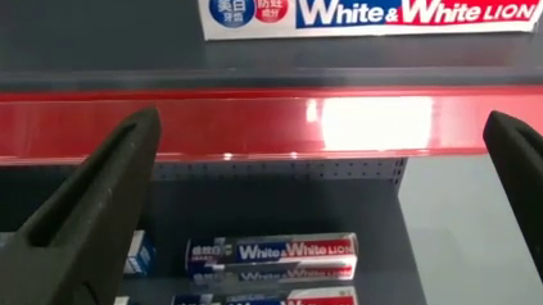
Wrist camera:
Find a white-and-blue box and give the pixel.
column 376, row 0
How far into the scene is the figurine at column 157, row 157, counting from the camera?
There isn't a figurine in this view.
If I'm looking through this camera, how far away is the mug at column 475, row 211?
I can't see the mug here.
